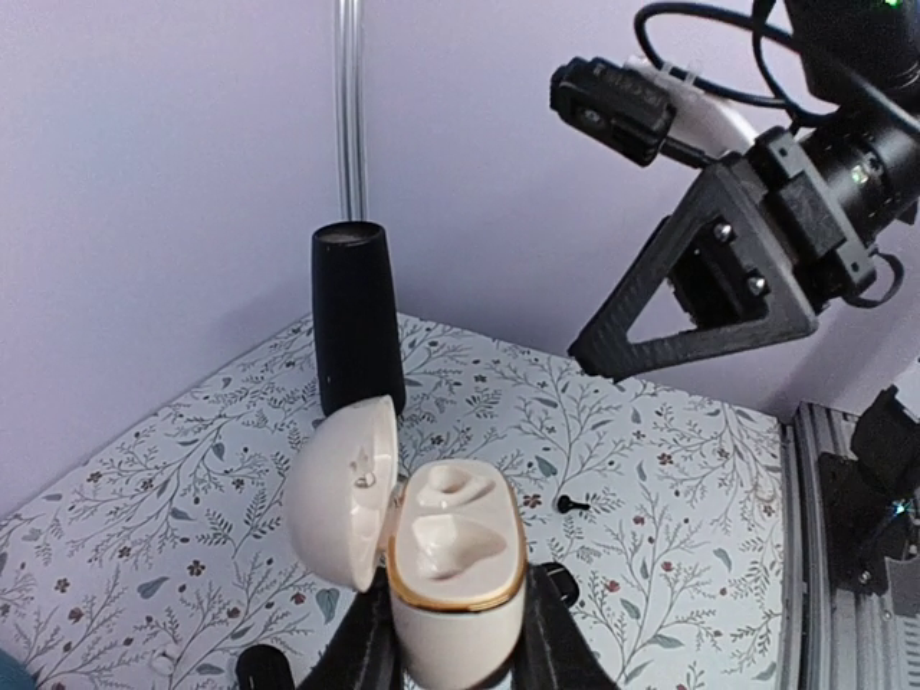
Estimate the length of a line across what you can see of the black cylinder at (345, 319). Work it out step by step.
True size ≈ 8.4 cm
Endpoints: (313, 323), (396, 314)
Size in the image = √((396 - 313)² + (323 - 314)²) = 83 px
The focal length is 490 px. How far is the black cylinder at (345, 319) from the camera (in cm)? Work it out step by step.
Depth = focal length × true size / size in the image = 490 × 8.4 / 83 = 49.6 cm
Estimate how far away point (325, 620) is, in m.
0.327
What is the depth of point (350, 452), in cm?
7.7
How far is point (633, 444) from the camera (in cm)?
50.9
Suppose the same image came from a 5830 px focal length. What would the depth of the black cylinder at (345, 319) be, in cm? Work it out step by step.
Depth = focal length × true size / size in the image = 5830 × 8.4 / 83 = 590.0 cm
